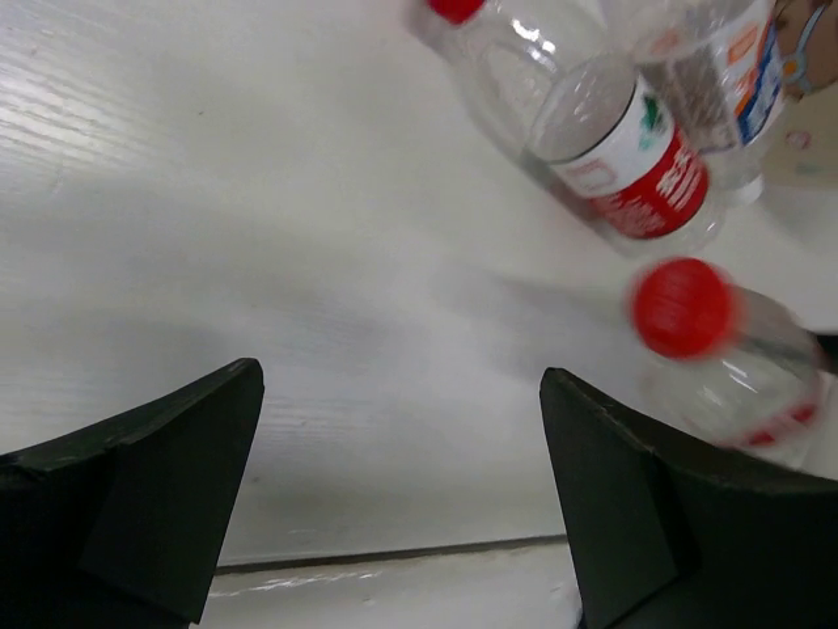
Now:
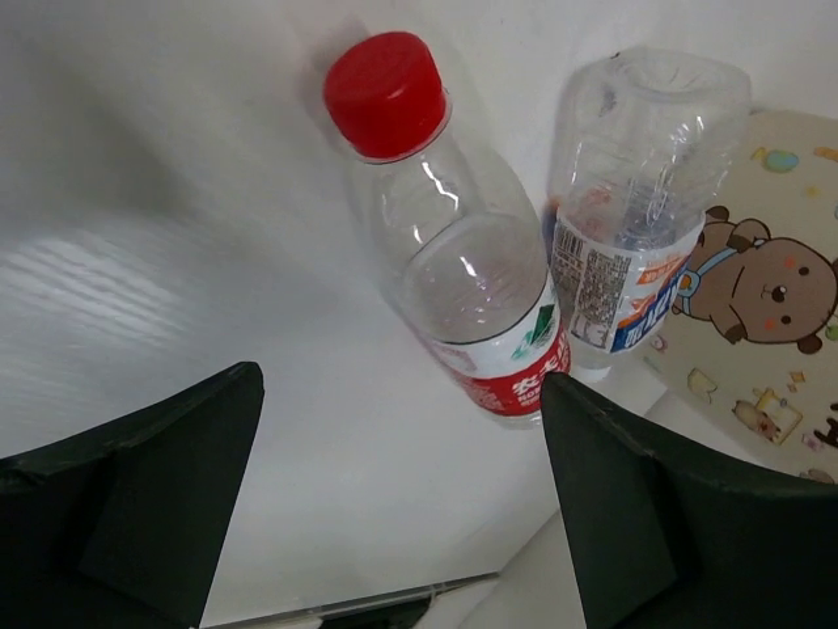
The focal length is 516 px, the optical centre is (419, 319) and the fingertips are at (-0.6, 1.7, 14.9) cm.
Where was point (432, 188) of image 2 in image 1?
[512, 28]
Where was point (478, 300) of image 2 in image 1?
[579, 96]
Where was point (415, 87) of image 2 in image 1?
out of view
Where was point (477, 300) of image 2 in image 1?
[578, 97]
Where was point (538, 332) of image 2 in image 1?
[652, 119]
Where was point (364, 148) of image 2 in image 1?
[455, 18]
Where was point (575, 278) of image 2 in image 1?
[675, 100]
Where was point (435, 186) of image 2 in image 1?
[513, 26]
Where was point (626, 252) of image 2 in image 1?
[703, 41]
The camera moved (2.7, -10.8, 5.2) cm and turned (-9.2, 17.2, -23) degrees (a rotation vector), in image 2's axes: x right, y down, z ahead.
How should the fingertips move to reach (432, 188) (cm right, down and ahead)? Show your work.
In image 1: (512, 28)
Lens distortion: small
With the camera's turn undone = (512, 28) rotated by (9.2, -17.2, 23) degrees = (491, -40)
Disparity in y = -40 - 188 = -228 px
Pixels from centre = -40 - 319 = -359 px
Depth = (focal length × move down - pixels from centre × move ahead) / disparity = (516 × (-10.8) - (-359) × 5.2) / (-228) = (-5572.8 - (-1866.8)) / (-228) = -3706 / (-228) = 16.3 cm
Right of the camera = (x - centre x) × depth / focal length = (432 - 419) × 16.3 / 516 = 0.4 cm
Down from the camera = (y - centre y) × depth / focal length = (188 - 319) × 16.3 / 516 = -4.1 cm
Offset = (right, down, depth) - fingertips = (0.4, -4.1, 16.3) - (-0.6, 1.7, 14.9) = (1.0, -5.8, 1.4) cm
Between the fingers? no
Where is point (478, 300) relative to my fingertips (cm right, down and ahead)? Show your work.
In image 1: (579, 96)
Lens distortion: small
With the camera's turn undone = (579, 96) rotated by (9.2, -17.2, 23) degrees = (518, 65)
Disparity in y = 65 - 300 = -235 px
Pixels from centre = 65 - 319 = -254 px
Depth = (focal length × move down - pixels from centre × move ahead) / disparity = (516 × (-10.8) - (-254) × 5.2) / (-235) = (-5572.8 - (-1320.8)) / (-235) = -4252 / (-235) = 18.1 cm
Right of the camera = (x - centre x) × depth / focal length = (478 - 419) × 18.1 / 516 = 2.1 cm
Down from the camera = (y - centre y) × depth / focal length = (300 - 319) × 18.1 / 516 = -0.7 cm
Offset = (right, down, depth) - fingertips = (2.1, -0.7, 18.1) - (-0.6, 1.7, 14.9) = (2.7, -2.4, 3.2) cm
Between the fingers? no
